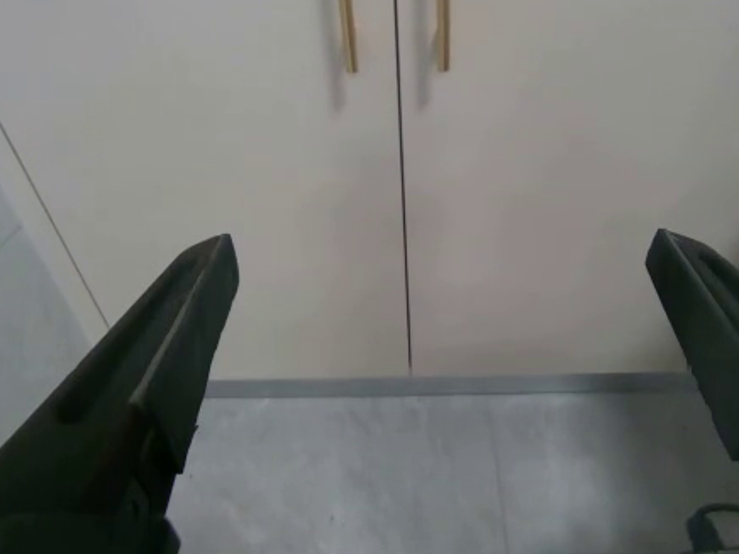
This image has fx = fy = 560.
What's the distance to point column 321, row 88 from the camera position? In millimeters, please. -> 530 millimeters
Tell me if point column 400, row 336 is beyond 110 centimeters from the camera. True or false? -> False
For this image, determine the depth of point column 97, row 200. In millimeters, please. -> 621 millimeters
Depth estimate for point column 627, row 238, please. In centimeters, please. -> 62.8 centimeters
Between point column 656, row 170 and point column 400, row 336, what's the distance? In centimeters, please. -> 38.3 centimeters
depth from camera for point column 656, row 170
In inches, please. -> 22.3 inches
